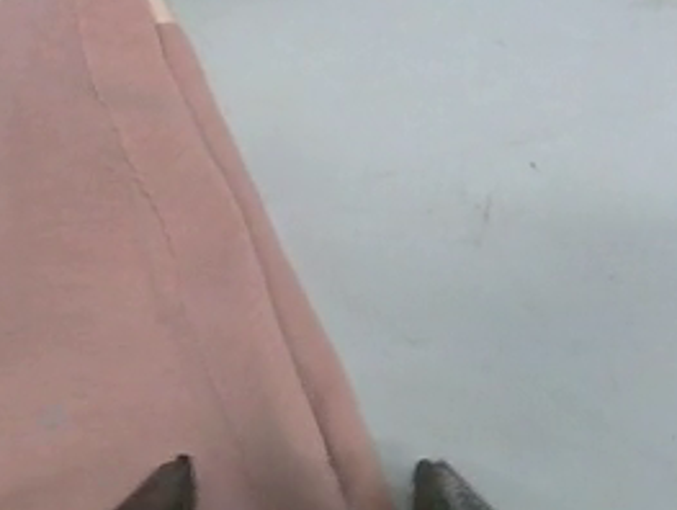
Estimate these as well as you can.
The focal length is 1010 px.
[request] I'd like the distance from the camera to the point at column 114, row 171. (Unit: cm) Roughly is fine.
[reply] 17
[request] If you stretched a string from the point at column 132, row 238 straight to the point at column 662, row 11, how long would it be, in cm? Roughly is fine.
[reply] 9
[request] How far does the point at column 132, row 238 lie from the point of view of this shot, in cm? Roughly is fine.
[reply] 17
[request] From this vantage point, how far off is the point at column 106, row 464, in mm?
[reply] 166
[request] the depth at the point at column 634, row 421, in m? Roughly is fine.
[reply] 0.15
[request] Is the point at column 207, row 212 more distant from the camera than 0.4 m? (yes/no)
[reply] no
